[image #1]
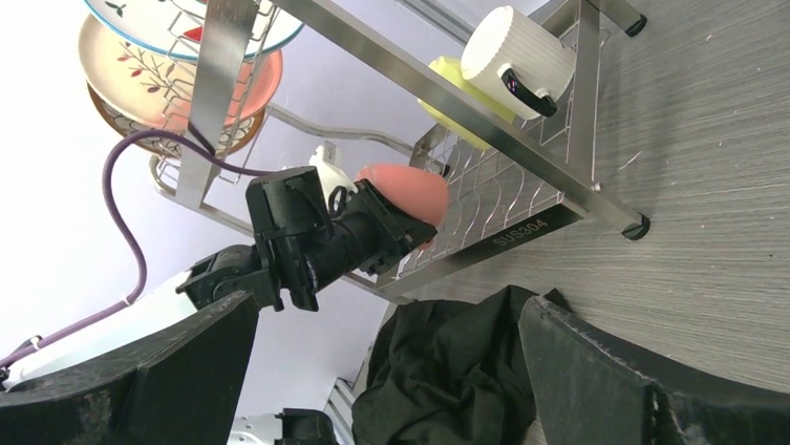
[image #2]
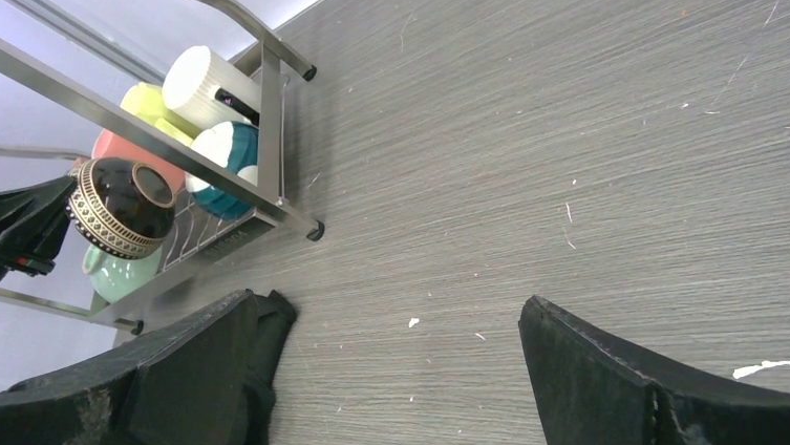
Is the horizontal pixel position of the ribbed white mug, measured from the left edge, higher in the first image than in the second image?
yes
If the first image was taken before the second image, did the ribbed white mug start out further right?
yes
